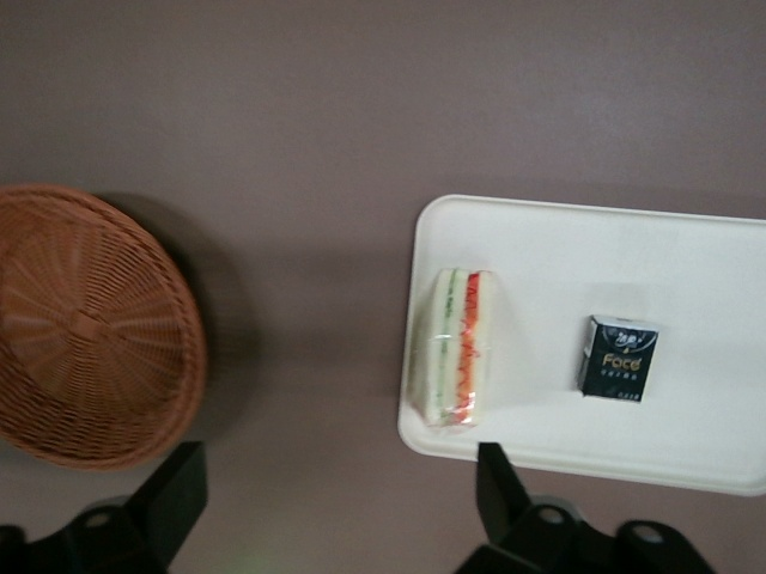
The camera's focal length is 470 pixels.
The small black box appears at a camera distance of 41.2 cm.
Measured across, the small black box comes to 5.4 cm.
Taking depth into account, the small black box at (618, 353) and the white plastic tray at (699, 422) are 12.8 cm apart.
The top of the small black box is 3.2 cm above the table.
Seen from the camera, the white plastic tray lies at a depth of 44.9 cm.
